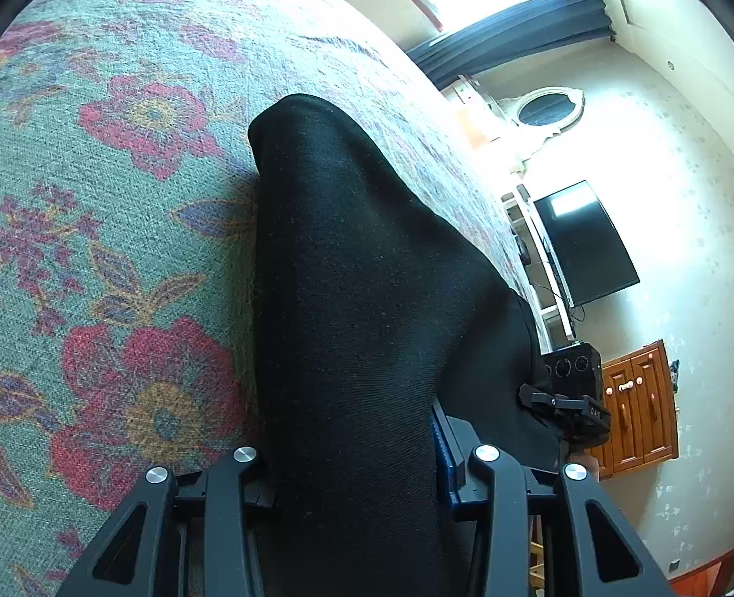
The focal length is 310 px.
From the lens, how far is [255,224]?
0.331 ft

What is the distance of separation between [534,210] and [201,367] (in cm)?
227.9

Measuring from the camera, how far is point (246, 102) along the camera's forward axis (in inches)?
4.75

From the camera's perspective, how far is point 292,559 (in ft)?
0.19

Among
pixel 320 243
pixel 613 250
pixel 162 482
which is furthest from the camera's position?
pixel 613 250

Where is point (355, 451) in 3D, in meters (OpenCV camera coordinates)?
(-0.003, 0.040, 0.073)

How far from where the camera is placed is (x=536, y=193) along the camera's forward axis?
2.03 meters

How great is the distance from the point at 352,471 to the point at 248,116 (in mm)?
148

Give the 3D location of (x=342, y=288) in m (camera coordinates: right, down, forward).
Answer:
(-0.007, -0.003, 0.093)

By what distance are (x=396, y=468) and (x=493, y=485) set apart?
0.090ft

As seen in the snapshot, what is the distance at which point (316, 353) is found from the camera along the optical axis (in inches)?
3.12

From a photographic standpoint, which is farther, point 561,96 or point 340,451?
point 561,96

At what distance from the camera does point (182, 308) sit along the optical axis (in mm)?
69

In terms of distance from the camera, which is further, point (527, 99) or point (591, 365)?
point (527, 99)

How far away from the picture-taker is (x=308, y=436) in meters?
0.07

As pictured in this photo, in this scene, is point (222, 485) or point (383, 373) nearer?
point (222, 485)

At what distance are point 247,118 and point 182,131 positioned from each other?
0.04m

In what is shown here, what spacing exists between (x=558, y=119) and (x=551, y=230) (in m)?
1.26

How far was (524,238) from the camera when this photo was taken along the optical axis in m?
1.92

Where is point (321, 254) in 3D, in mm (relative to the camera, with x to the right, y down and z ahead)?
(-14, -13, 93)

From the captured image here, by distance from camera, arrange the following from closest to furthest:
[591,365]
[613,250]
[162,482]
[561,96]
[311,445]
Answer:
1. [162,482]
2. [311,445]
3. [591,365]
4. [613,250]
5. [561,96]

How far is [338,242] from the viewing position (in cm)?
10.0

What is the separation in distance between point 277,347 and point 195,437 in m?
0.03
